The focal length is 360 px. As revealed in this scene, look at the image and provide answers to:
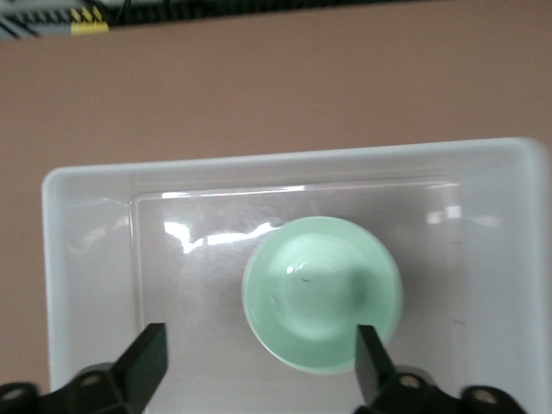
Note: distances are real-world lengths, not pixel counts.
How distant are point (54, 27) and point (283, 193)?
28.8 cm

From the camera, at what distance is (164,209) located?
0.337 metres

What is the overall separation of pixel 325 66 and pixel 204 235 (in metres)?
0.192

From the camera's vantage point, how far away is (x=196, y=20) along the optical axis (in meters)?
0.351

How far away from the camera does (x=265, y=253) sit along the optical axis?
31.7 centimetres

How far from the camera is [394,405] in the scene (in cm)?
9.6

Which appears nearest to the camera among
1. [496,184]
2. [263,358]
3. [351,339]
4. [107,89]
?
[496,184]

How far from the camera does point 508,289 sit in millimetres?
245

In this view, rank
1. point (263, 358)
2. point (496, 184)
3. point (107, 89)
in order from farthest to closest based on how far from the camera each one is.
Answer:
point (107, 89), point (263, 358), point (496, 184)

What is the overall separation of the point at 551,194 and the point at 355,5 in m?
0.246

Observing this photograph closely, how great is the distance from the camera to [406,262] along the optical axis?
0.316 meters

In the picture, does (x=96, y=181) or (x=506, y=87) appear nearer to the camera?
(x=96, y=181)

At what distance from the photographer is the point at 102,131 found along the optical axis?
0.346 metres

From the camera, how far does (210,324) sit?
33.0cm

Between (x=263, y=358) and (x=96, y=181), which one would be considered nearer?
(x=96, y=181)

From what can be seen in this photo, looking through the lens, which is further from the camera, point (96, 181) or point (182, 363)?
point (182, 363)

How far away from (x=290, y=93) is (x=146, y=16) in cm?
16.6

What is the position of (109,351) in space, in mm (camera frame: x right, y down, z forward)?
(-147, 127, 312)

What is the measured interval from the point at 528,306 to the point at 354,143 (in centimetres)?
18.2

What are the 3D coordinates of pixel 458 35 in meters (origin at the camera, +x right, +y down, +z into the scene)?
(0.164, -0.154, 0.317)

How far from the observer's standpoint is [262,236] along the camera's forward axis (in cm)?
32.8

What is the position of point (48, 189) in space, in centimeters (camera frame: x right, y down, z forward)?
(-15.5, -1.2, 24.4)

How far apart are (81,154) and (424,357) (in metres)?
0.373
